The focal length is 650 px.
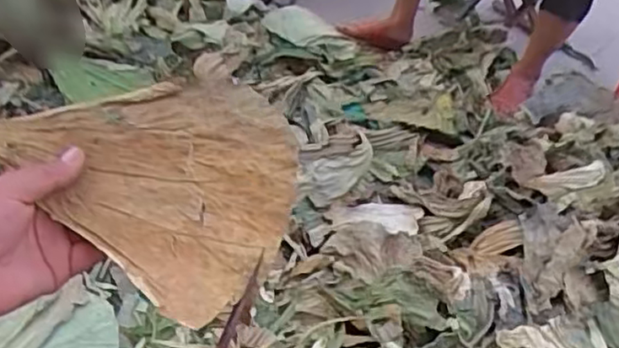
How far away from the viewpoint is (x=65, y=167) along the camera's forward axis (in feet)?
1.555

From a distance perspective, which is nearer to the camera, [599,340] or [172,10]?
[599,340]

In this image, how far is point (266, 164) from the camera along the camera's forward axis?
49.4 cm

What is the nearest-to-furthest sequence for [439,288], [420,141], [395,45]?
[439,288], [420,141], [395,45]

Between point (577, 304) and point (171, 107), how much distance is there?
93.1 cm

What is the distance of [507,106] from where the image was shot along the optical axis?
1762 mm

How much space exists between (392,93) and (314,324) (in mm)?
1002

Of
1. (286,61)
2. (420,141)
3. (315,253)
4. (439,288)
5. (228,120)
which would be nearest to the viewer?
(228,120)

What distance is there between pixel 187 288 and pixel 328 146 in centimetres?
107.1

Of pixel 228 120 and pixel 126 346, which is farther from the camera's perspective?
pixel 126 346

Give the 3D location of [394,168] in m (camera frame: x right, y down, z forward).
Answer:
(0.190, -0.013, 1.473)

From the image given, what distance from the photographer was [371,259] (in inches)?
45.79

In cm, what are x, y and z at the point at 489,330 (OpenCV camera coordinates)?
(28.3, 24.7, 103.5)

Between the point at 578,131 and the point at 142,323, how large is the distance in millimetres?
1013

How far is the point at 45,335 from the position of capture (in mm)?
1041

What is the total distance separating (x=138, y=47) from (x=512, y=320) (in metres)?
1.330

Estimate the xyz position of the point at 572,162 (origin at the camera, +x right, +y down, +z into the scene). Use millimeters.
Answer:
(536, -24, 1348)

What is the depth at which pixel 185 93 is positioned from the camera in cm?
51.9

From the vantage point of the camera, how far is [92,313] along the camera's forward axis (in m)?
1.084

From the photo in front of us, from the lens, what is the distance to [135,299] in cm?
116.2

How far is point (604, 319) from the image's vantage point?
3.879 ft

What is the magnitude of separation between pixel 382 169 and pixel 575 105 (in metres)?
0.504
